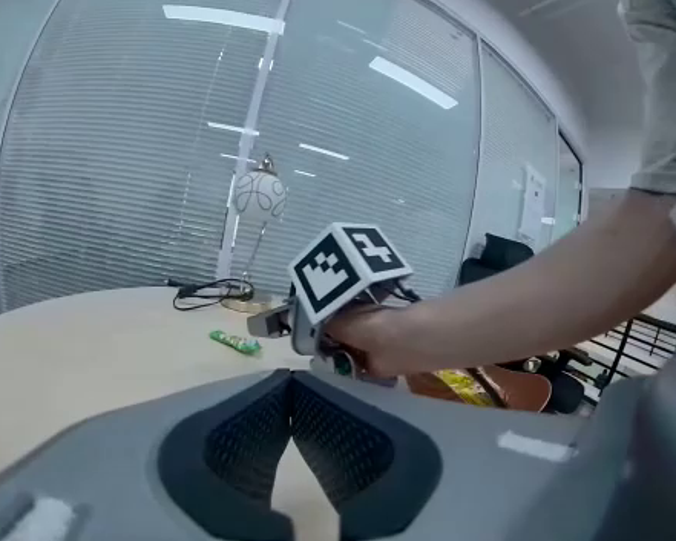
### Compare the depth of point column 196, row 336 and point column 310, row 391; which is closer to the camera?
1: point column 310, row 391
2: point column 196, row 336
1: point column 310, row 391

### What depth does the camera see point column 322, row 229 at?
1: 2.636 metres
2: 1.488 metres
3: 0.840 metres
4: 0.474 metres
3: 0.840 metres

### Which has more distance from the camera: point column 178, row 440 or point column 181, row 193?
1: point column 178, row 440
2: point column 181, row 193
2: point column 181, row 193

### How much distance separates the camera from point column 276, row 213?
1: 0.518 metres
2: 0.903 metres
1: 0.518 metres

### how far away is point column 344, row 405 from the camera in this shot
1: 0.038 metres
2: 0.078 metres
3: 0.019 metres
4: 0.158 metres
2: 0.078 metres

